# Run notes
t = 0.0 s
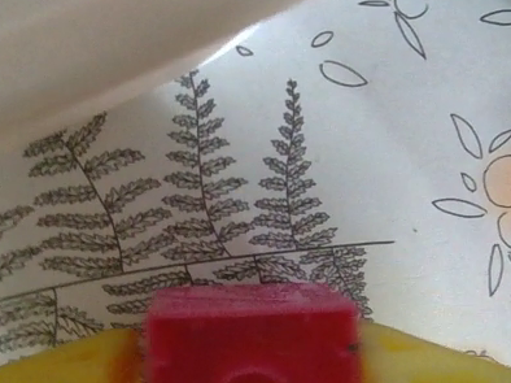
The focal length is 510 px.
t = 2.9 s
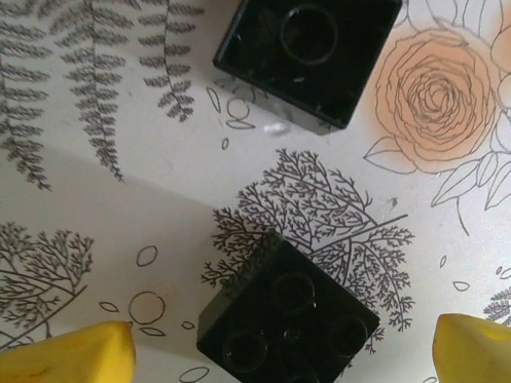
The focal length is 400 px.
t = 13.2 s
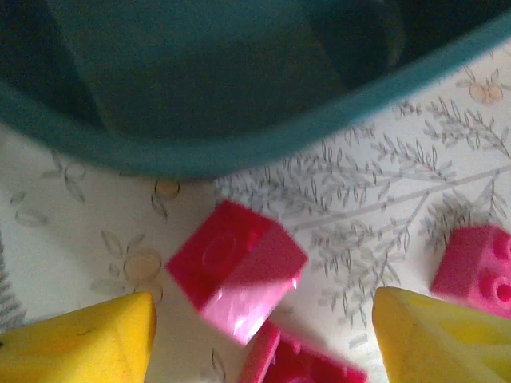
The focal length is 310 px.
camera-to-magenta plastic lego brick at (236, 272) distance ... 8.0 centimeters.
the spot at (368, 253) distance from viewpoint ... 12.5 centimeters.
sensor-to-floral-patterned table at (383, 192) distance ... 13.1 centimeters.
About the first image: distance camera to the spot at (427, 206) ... 10.3 centimeters.
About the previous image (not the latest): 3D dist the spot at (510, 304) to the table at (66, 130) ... 13.3 centimeters.
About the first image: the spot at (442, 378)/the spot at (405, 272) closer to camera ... The spot at (442, 378).
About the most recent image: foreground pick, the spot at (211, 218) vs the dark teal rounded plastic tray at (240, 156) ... The dark teal rounded plastic tray at (240, 156).
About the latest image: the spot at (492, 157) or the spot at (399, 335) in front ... The spot at (399, 335).
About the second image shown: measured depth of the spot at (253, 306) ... 8.9 centimeters.
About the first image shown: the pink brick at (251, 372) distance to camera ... 7.5 centimeters.
